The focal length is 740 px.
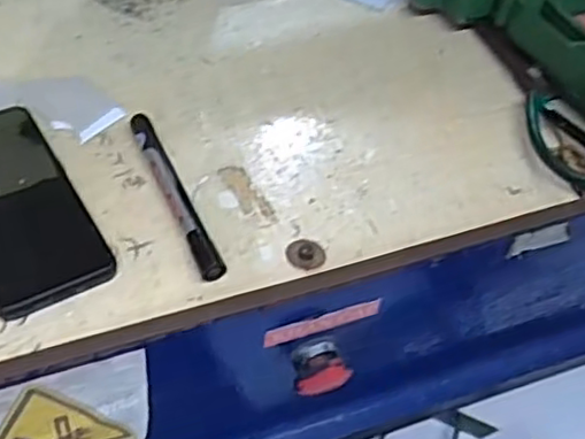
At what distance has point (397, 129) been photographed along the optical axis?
1.800ft

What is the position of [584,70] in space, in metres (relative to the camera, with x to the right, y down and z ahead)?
(0.211, -0.108, 0.556)

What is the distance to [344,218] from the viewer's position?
0.489 meters

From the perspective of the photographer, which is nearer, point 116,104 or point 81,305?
point 81,305

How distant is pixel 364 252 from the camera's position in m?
0.474

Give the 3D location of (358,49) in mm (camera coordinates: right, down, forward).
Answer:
(52, -136, 605)

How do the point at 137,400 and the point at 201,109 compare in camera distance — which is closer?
the point at 137,400

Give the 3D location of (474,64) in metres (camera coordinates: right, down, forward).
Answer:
(0.143, -0.122, 0.602)

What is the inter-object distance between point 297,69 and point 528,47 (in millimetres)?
179

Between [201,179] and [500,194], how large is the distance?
0.203m

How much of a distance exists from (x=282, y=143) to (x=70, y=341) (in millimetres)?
209

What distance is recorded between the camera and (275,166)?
51.3cm

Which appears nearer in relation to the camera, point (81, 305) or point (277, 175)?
point (81, 305)

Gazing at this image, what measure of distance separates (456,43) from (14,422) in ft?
1.448

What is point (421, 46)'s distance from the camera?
616mm

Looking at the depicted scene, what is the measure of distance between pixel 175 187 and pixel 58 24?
0.213m

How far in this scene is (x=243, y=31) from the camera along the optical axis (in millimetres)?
606

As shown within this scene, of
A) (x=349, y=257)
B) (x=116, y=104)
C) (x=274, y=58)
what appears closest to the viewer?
(x=349, y=257)

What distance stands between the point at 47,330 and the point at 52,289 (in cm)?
2.6

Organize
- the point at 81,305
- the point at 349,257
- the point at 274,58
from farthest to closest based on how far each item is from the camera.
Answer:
the point at 274,58 → the point at 349,257 → the point at 81,305

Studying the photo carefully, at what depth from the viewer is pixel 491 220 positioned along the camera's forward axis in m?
0.498

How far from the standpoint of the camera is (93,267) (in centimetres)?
44.1

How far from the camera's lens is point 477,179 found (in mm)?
524
